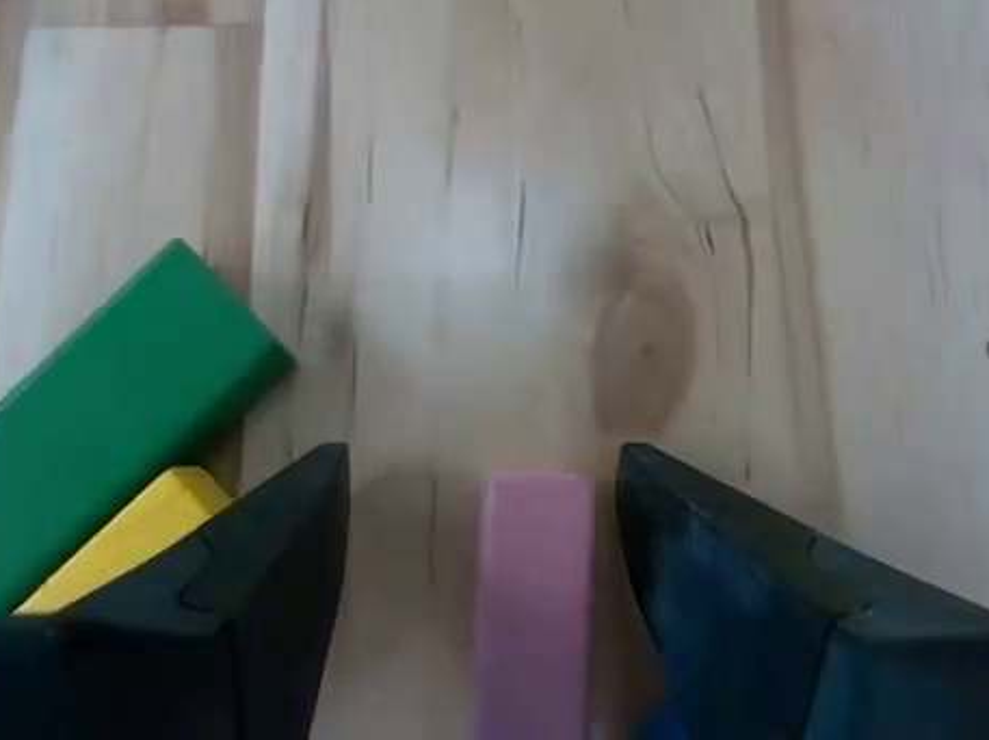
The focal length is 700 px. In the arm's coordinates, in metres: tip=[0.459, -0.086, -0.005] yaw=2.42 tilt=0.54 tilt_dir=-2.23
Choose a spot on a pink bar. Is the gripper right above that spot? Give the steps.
Pink bar: pixel (537, 587)
Where the gripper would land: (490, 479)
Offset right in the picture ≈ 0.007 m
Offset up in the picture ≈ -0.017 m
Picture right, in the arm's axes = (cos(yaw), sin(yaw)) = (cos(2.42), sin(2.42)) = (-0.751, 0.661)
Picture up, in the arm's axes = (-sin(yaw), cos(yaw)) = (-0.661, -0.751)
Move = offset right × picture right + offset up × picture up = 0.007 × (-0.751, 0.661) + (-0.017) × (-0.661, -0.751) = (0.006, 0.017) m
Target = tip + move = (0.459, -0.086) + (0.006, 0.017) = (0.465, -0.069) m
Distance to move = √(0.006² + 0.017²) = 0.018 m
Lined up (within 0.02 m)? 0.018 < 0.02, so yes
